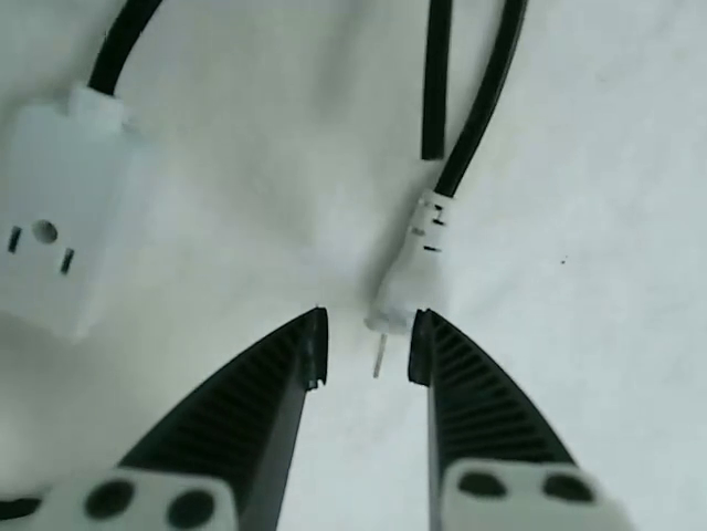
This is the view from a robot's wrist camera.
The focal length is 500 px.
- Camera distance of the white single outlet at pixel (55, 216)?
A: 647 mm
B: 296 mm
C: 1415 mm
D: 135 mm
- D
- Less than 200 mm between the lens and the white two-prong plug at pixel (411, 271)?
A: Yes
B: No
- A
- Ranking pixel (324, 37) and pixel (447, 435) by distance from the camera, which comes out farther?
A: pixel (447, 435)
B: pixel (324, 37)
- B
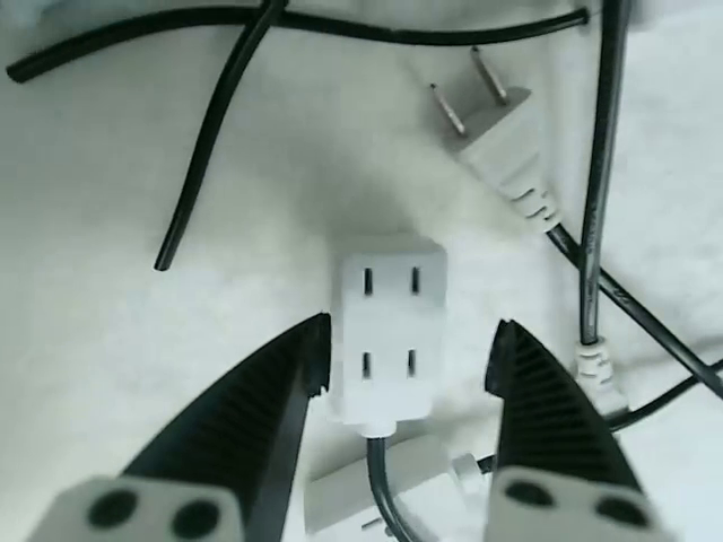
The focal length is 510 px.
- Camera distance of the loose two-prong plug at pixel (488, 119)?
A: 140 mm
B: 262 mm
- A
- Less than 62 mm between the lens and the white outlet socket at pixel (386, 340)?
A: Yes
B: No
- B
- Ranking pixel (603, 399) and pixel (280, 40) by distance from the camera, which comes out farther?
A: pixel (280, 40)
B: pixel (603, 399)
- B
